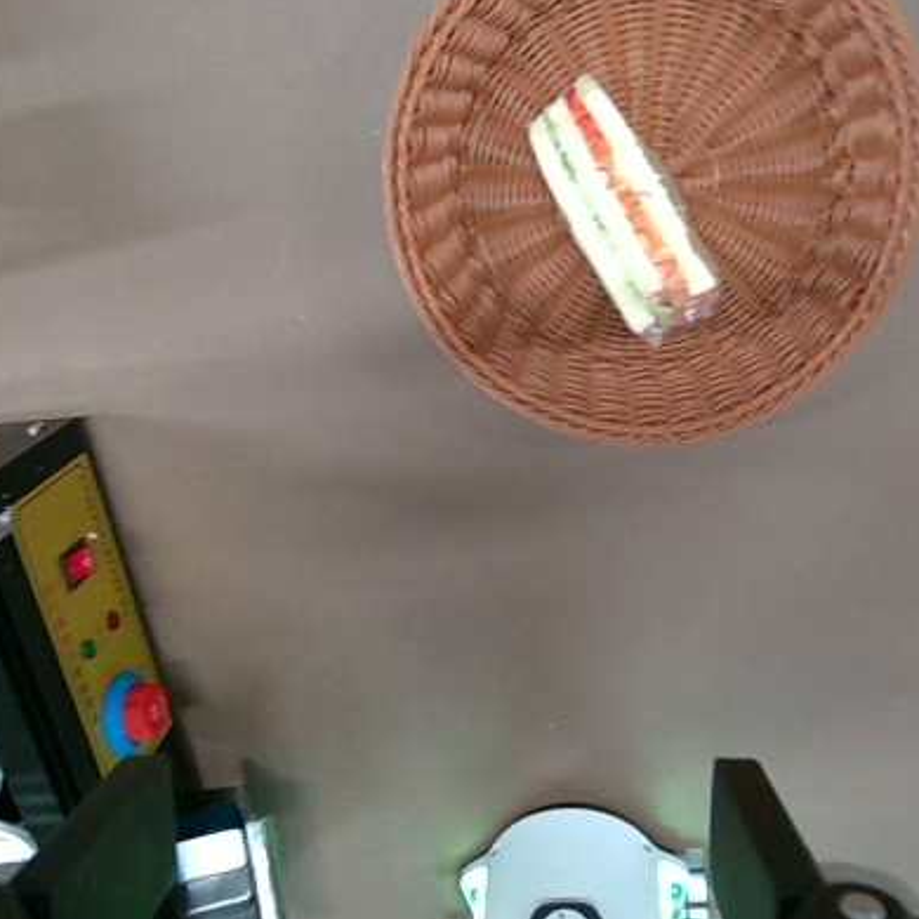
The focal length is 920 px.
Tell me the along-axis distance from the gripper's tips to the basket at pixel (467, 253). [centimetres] 41.5
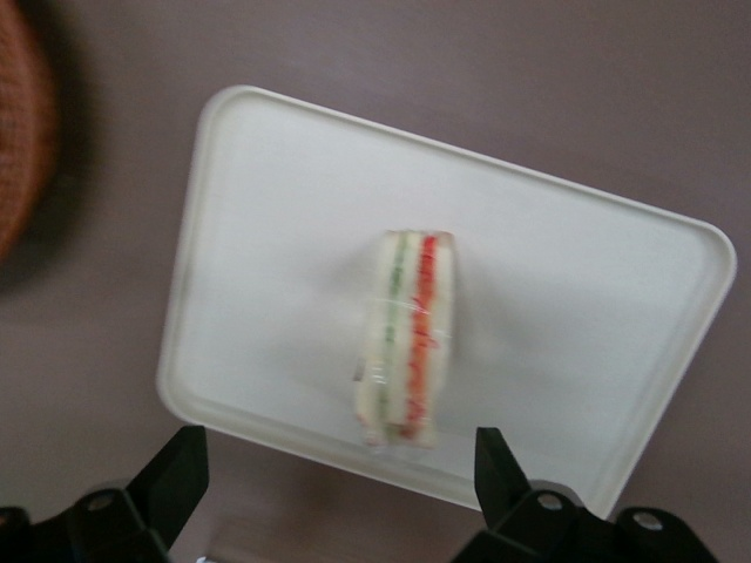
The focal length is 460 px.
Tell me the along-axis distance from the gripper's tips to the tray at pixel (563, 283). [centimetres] 17.0
